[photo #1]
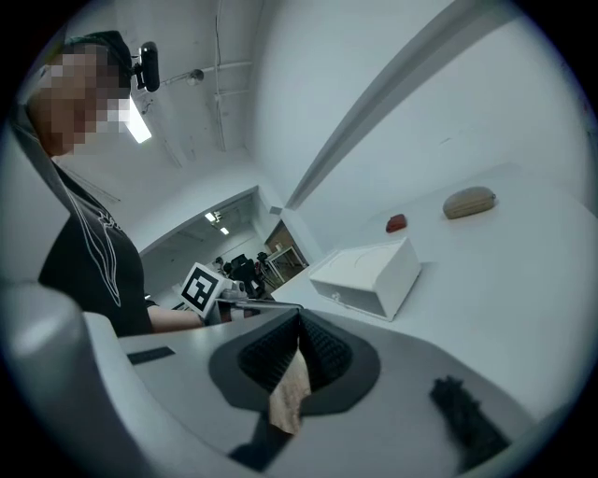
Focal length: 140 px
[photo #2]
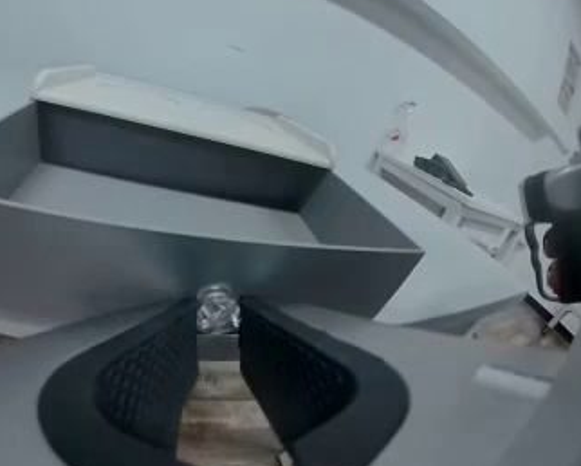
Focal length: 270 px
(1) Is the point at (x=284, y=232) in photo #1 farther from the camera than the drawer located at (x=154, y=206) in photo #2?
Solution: yes
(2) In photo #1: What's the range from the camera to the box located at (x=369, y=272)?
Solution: approximately 0.23 m
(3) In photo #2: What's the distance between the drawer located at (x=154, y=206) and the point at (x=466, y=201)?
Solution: approximately 1.14 m
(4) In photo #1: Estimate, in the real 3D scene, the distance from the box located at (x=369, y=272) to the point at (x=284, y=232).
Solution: approximately 3.40 m
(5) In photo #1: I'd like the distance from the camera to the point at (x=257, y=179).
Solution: approximately 2.41 m
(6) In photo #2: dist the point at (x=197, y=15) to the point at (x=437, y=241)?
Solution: approximately 1.05 m
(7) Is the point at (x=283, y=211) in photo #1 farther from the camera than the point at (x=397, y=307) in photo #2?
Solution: yes
